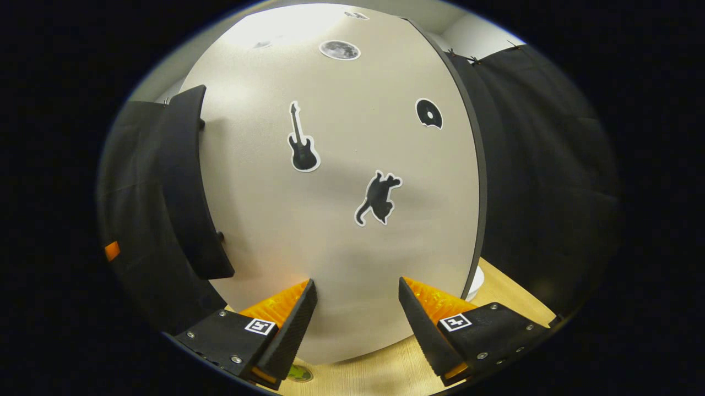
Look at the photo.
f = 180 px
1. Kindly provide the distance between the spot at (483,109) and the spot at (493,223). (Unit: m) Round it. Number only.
0.75
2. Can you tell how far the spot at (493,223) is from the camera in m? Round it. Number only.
0.76
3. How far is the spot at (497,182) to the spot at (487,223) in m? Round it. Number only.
0.28
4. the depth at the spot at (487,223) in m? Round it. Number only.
0.80
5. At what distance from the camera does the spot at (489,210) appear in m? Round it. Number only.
0.78
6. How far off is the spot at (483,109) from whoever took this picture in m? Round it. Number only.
0.66
